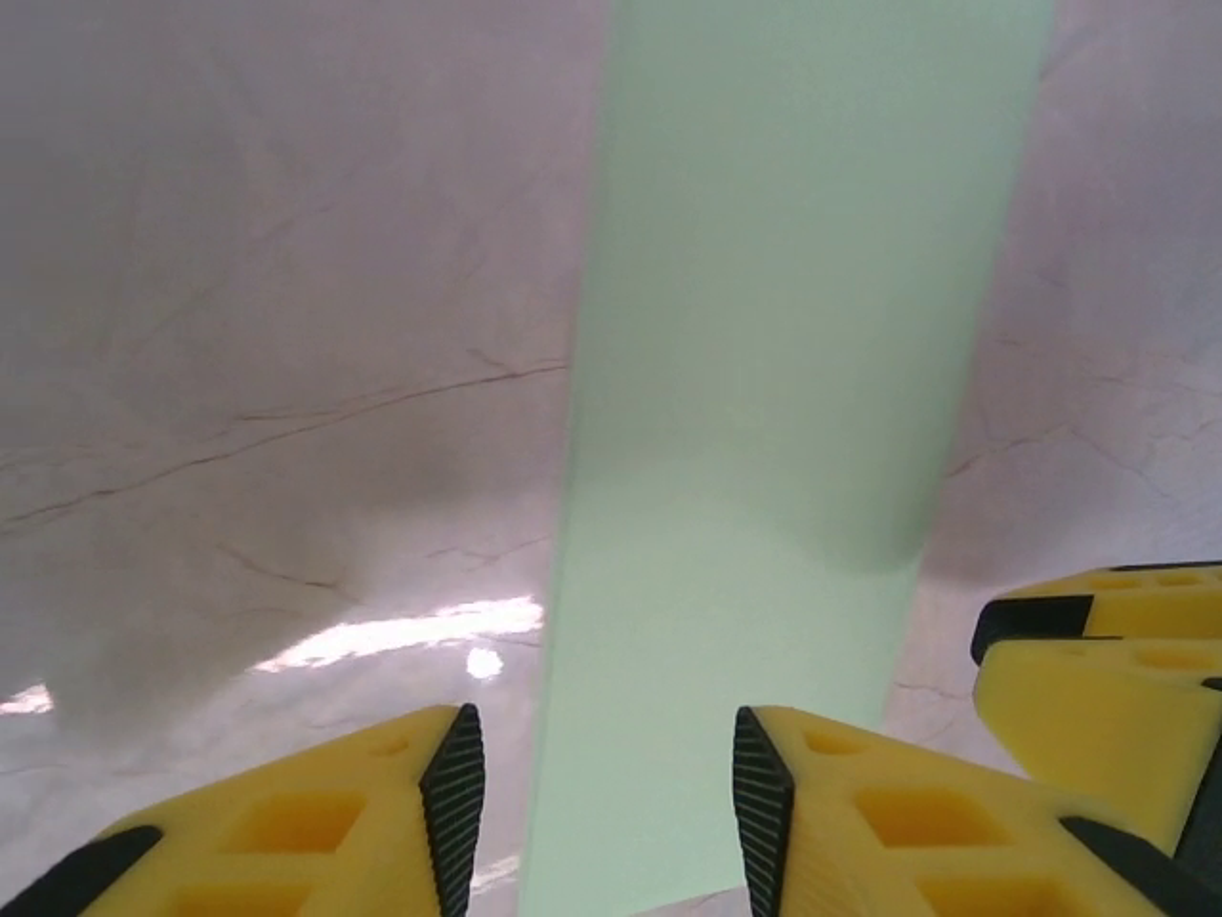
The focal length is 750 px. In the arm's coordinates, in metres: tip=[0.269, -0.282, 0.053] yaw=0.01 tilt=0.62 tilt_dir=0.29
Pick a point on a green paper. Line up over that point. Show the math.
Green paper: pixel (808, 157)
Where the gripper would land: (480, 627)
Error right in the picture ~ 0.065 m
Error up in the picture ~ 0.073 m
Picture right, in the arm's axes = (cos(yaw), sin(yaw)) = (cos(0.01), sin(0.01)) = (1.000, 0.010)
Picture up, in the arm's axes = (-sin(yaw), cos(yaw)) = (-0.010, 1.000)
Move = error right * picture right + error up * picture up = 0.065 * (1.000, 0.010) + 0.073 * (-0.010, 1.000) = (0.064, 0.074) m
New position = tip + move = (0.269, -0.282) + (0.064, 0.074) = (0.333, -0.208) m
Length of the move = sqrt(0.064**2 + 0.074**2) = 0.098 m
Lined up before the move (within 0.02 m)? 0.098 >= 0.02, so no
